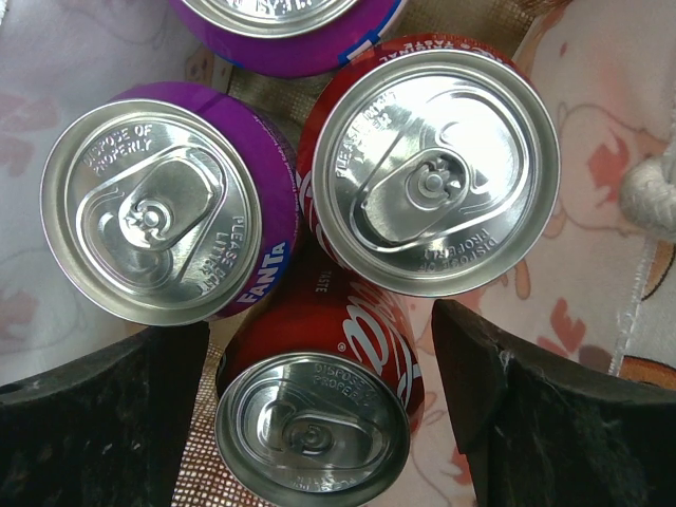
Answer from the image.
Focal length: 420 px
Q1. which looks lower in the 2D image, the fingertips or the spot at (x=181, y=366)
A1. the spot at (x=181, y=366)

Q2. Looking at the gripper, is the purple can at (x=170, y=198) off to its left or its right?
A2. left

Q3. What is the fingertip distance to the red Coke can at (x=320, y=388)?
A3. 45 millimeters

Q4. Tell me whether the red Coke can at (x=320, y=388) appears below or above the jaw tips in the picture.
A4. below

